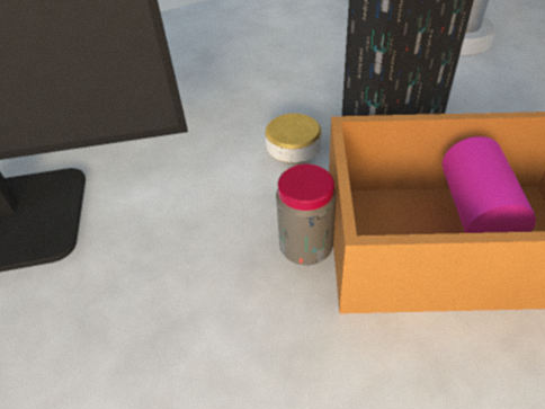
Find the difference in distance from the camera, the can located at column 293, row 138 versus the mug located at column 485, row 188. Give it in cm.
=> 19.1 cm
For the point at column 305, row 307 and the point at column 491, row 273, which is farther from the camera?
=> the point at column 305, row 307
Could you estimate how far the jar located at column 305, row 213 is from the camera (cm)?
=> 48.3 cm
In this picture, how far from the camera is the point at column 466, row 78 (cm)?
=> 81.6 cm
